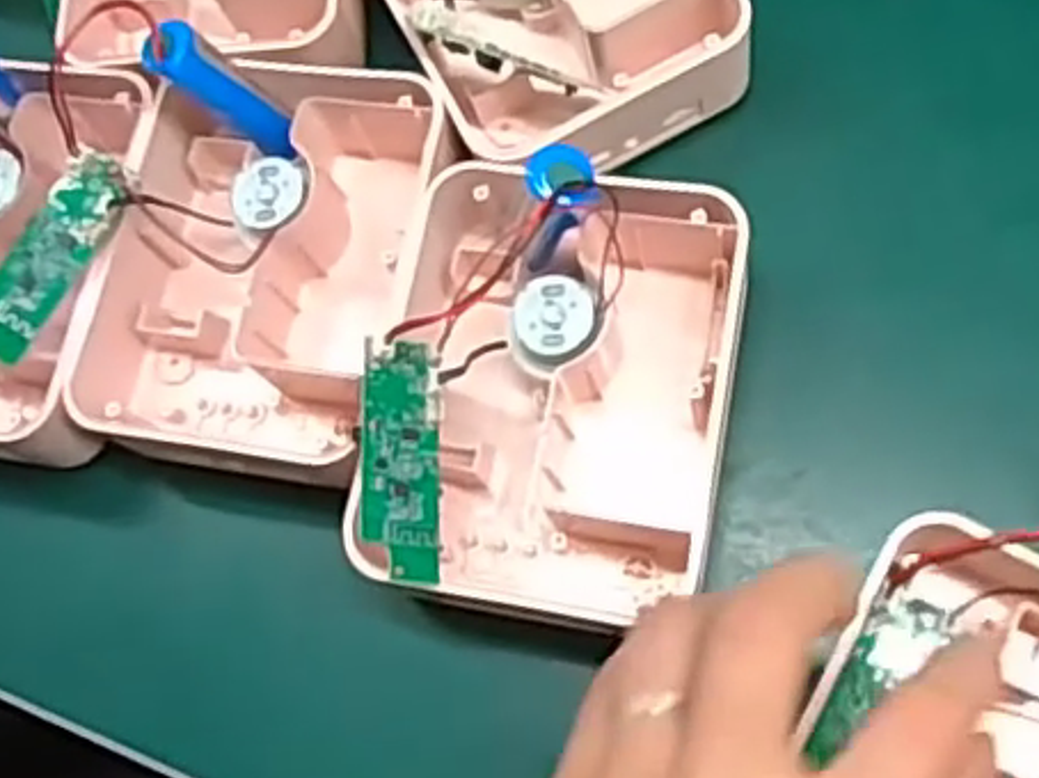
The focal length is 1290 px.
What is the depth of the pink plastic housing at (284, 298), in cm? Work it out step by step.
Opposite edges: (317, 66), (194, 466)
True size ≈ 13.2 cm
Size in pixels = √((317 - 194)² + (466 - 66)²) = 418 px
Depth = focal length · true size / size in pixels = 1290 · 13.2 / 418 = 40.7 cm
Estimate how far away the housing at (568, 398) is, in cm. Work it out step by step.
Opposite edges: (600, 176), (538, 623)
True size ≈ 13.2 cm
Size in pixels = √((600 - 538)² + (623 - 176)²) = 451 px
Depth = focal length · true size / size in pixels = 1290 · 13.2 / 451 = 37.8 cm
